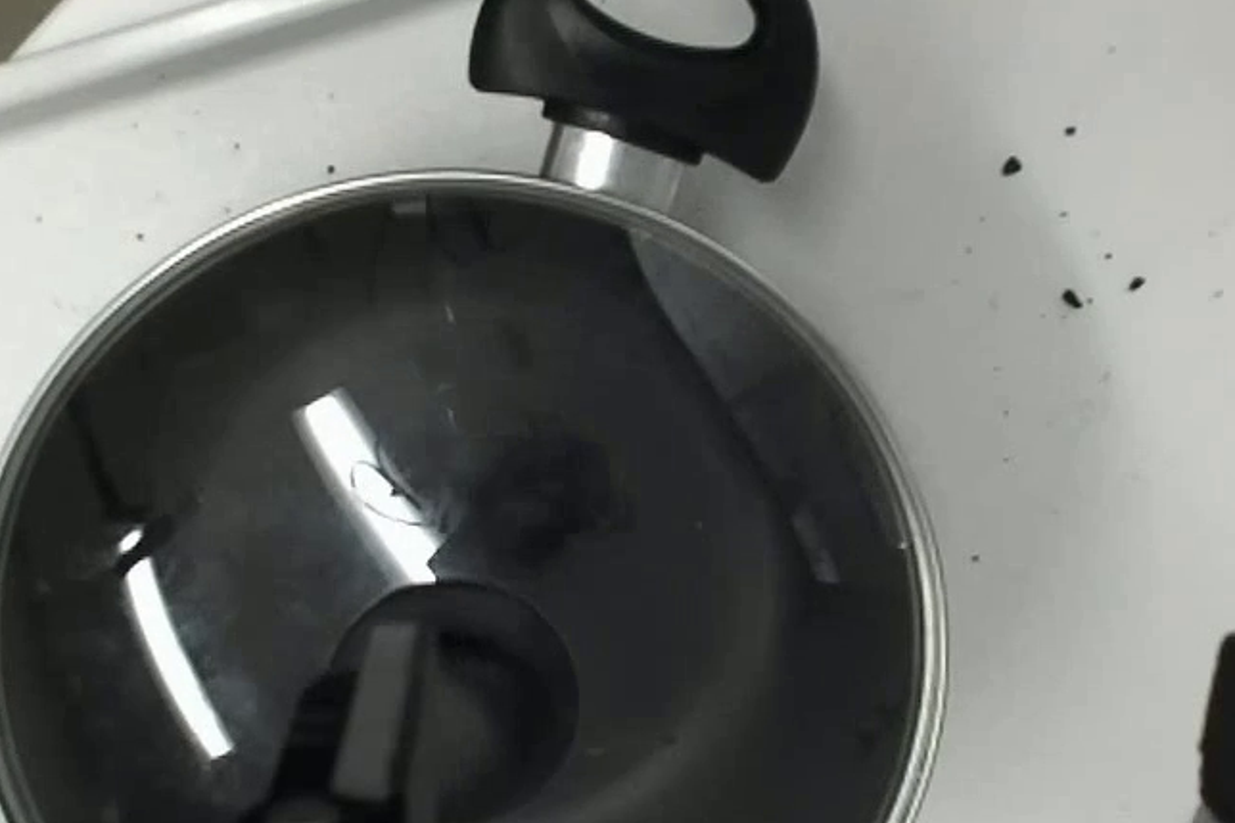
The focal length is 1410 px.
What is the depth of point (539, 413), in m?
0.429
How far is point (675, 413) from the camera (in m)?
0.419
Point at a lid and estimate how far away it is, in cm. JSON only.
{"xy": [459, 386], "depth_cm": 43.2}
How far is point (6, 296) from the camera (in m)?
0.450
